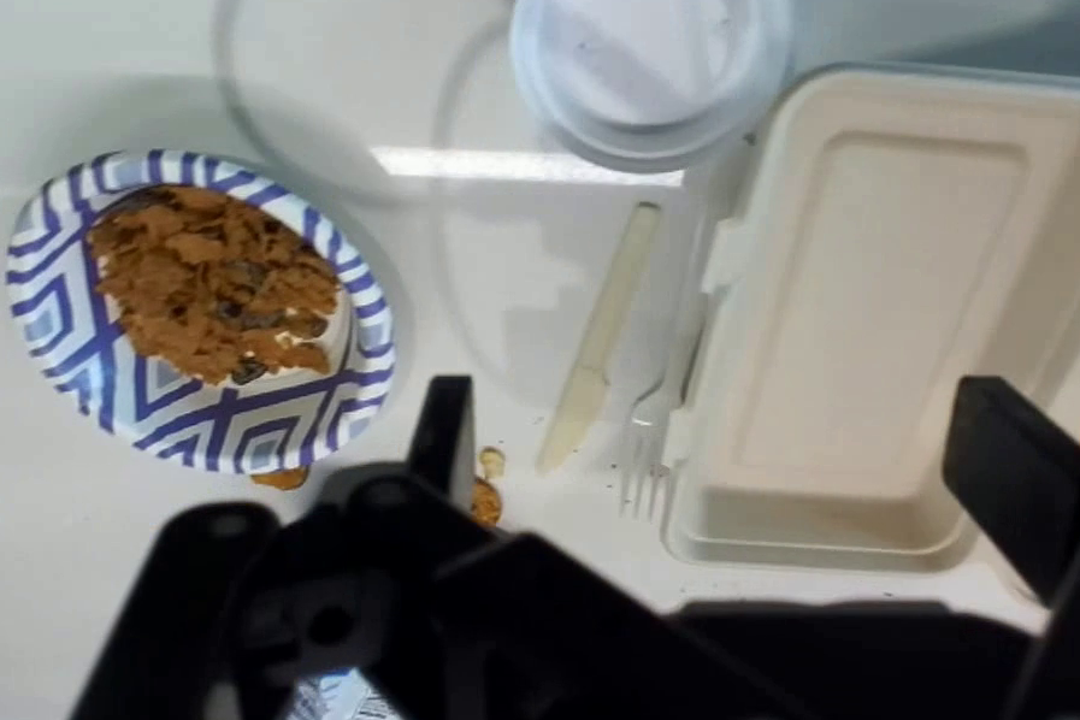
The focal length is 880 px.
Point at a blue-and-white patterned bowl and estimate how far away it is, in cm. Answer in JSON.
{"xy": [264, 426], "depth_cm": 38.7}
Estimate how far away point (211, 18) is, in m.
0.314
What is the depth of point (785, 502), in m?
0.413
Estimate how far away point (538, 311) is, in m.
0.375
